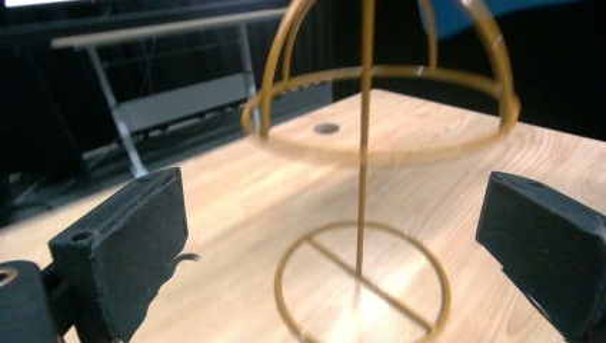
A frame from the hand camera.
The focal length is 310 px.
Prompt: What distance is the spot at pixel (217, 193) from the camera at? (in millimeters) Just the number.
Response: 437

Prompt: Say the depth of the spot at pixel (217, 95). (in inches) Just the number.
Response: 72.2

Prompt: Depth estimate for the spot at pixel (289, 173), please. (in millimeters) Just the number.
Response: 468

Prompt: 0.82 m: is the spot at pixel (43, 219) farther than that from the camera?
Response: no

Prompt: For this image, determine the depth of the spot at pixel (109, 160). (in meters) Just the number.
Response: 1.827

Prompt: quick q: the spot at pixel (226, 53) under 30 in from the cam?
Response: no

